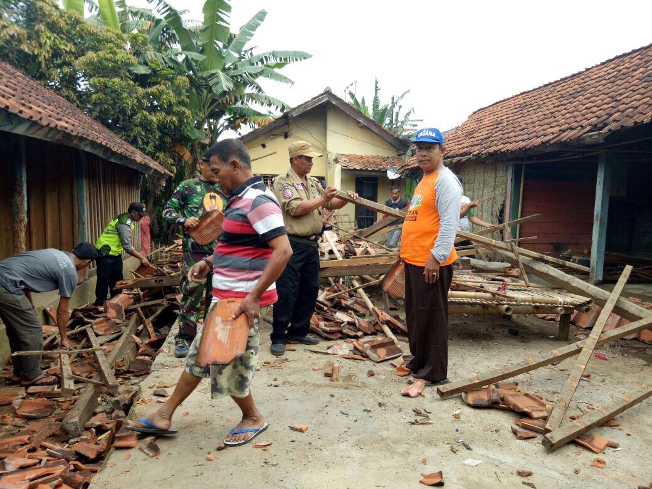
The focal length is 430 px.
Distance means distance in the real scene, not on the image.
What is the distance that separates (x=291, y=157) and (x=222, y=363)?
2546mm

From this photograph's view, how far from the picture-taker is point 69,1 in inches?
505

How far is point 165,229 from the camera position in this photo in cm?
1722

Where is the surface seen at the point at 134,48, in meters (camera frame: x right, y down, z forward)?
(-5.92, -6.05, 13.38)

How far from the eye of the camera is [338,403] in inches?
129

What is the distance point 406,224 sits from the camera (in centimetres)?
373

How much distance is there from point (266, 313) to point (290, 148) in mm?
2409

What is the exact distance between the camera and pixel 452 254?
360 cm

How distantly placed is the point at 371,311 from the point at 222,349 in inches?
136

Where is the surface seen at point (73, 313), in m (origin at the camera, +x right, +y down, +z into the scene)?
(-3.66, 0.99, 6.27)

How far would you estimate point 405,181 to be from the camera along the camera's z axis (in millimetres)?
18391

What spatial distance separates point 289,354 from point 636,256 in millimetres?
9548

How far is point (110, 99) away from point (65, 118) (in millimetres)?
7037

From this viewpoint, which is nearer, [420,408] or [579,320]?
[420,408]

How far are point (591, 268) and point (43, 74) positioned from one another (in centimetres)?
1420

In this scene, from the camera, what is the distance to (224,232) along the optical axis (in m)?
2.56

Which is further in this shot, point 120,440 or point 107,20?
point 107,20

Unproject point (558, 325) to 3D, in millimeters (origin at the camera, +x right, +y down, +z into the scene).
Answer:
(3120, 1090, 5816)

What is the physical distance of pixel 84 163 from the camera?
8.10 metres

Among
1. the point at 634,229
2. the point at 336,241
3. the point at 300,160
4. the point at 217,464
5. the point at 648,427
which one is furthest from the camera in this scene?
the point at 634,229

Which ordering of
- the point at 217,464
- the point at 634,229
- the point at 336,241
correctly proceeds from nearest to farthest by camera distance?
1. the point at 217,464
2. the point at 336,241
3. the point at 634,229

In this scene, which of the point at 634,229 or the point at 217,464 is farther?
the point at 634,229

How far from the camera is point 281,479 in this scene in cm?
231
